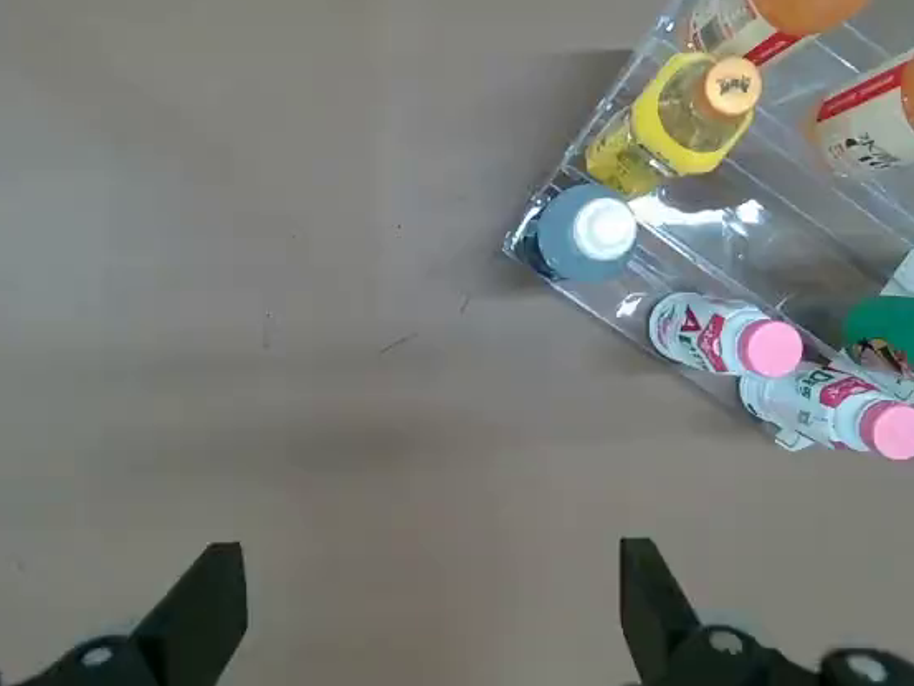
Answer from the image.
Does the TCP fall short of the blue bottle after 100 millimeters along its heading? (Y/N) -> Y.
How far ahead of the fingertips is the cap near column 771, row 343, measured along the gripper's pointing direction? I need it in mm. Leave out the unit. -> 283
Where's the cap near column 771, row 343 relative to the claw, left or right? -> right
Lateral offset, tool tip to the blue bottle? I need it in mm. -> 77 to the right
